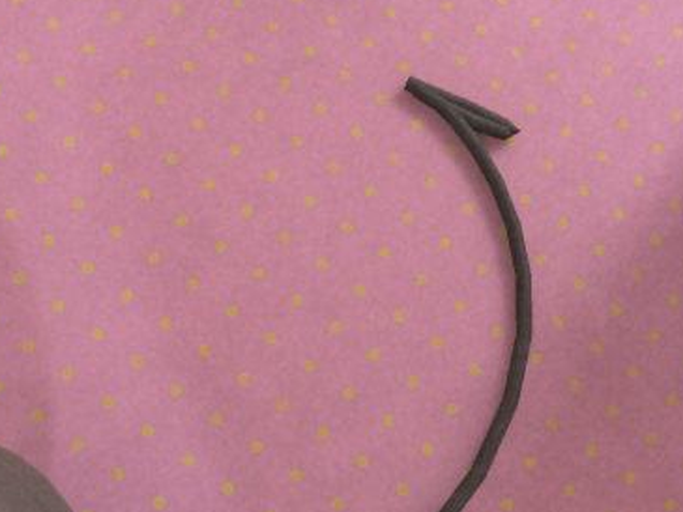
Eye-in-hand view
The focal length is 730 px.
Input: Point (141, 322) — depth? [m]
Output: 0.171
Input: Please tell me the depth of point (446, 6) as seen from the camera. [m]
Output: 0.207
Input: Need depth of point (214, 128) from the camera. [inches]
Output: 7.3
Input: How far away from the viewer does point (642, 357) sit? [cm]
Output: 19.8
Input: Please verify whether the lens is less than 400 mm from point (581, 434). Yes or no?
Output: yes
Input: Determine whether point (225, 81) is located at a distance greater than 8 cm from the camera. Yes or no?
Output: yes
